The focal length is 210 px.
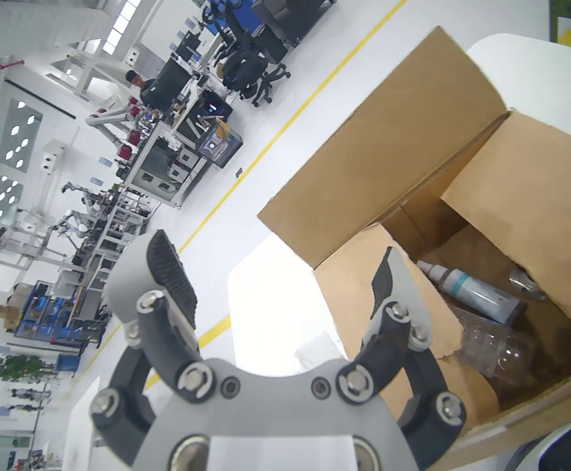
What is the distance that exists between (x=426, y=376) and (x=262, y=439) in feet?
0.197

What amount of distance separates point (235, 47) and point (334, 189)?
126.37 inches

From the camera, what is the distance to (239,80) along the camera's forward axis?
2.612 m

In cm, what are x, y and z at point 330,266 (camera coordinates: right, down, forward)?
(7.5, 4.0, 30.3)

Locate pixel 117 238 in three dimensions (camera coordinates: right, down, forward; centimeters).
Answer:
(-326.2, 1.1, 421.5)

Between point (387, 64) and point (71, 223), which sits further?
point (71, 223)

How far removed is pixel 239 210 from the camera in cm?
215.3

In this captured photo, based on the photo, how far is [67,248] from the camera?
4.195m

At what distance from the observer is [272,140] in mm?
2246

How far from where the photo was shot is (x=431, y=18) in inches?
53.47

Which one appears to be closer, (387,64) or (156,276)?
(156,276)

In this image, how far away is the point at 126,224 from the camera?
173.98 inches

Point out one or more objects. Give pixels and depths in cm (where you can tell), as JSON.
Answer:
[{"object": "clear plastic bottle", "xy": [497, 350]}, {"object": "teal label", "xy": [462, 285], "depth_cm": 28.9}]

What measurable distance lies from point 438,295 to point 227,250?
1.927 meters

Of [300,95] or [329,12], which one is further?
[329,12]

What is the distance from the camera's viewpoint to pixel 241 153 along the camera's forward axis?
2.681 metres

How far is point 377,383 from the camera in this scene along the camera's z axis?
2.39 inches

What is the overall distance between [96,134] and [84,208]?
187.4 cm
